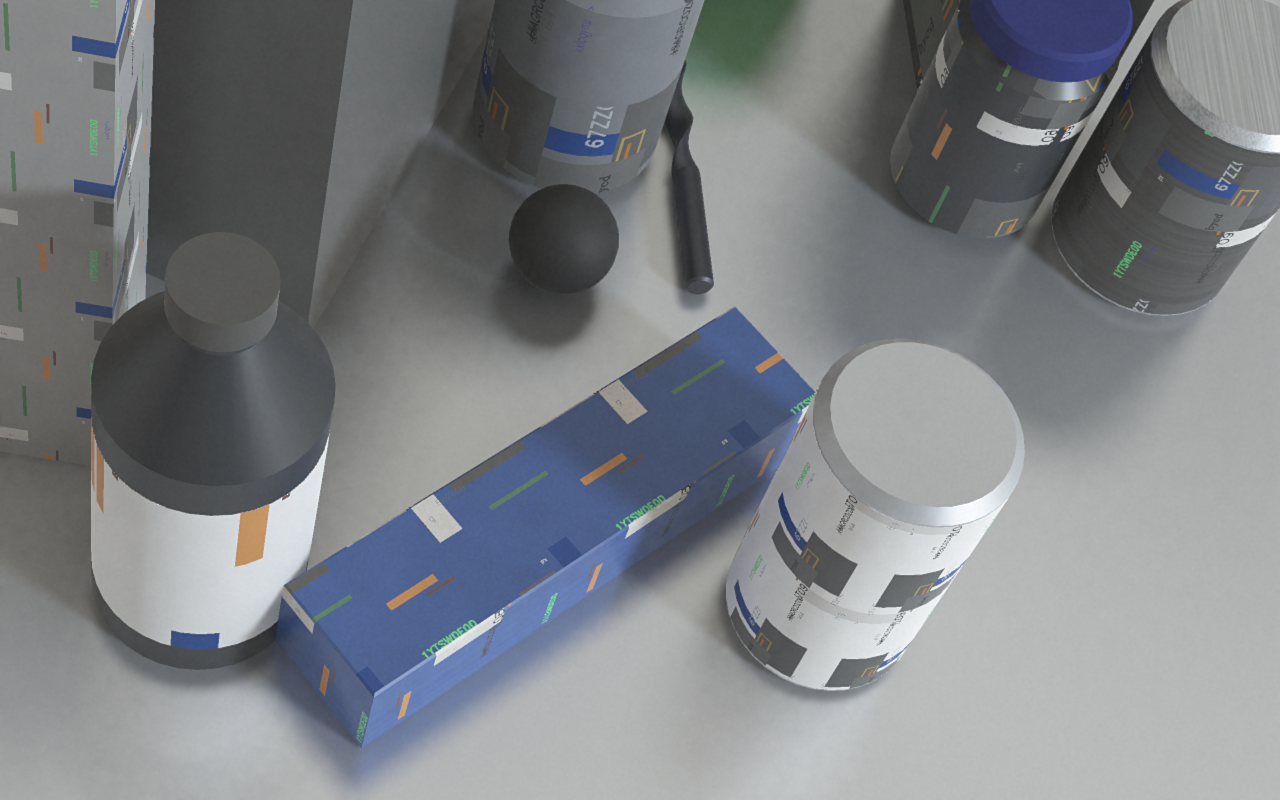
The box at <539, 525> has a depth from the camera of 72.2 centimeters.
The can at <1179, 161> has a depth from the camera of 80.2 centimeters.
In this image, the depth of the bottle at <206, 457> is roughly 61.5 centimeters.
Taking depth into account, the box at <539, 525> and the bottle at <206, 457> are 14.0 centimeters apart.
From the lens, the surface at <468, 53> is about 86.3 centimeters away.
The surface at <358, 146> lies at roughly 73.6 centimeters from the camera.
